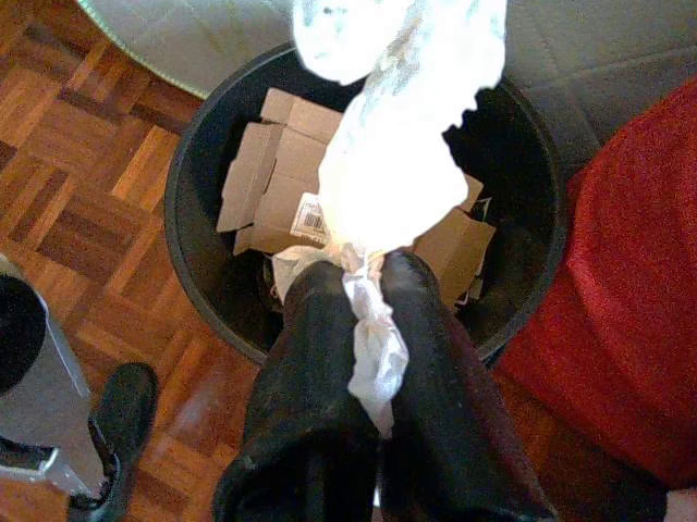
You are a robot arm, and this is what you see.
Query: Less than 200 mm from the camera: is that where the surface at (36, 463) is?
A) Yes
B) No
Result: B
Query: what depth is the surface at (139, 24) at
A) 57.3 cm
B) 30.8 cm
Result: A
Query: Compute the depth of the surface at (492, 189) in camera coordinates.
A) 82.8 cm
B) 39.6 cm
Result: B
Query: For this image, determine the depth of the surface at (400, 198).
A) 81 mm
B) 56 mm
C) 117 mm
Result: A
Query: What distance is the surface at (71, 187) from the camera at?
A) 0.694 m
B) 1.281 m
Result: A
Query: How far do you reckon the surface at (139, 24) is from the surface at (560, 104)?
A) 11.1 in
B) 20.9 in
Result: B
